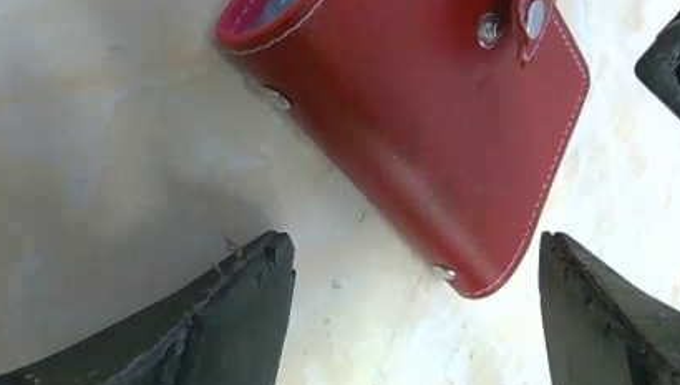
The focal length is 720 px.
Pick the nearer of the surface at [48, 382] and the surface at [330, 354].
the surface at [48, 382]
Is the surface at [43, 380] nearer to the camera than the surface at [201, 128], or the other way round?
the surface at [43, 380]
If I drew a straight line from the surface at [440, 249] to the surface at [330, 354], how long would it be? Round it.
0.04 meters
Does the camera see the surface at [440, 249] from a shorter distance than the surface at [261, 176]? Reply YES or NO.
NO
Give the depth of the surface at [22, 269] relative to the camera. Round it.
0.12 meters
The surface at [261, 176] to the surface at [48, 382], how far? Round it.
0.08 meters
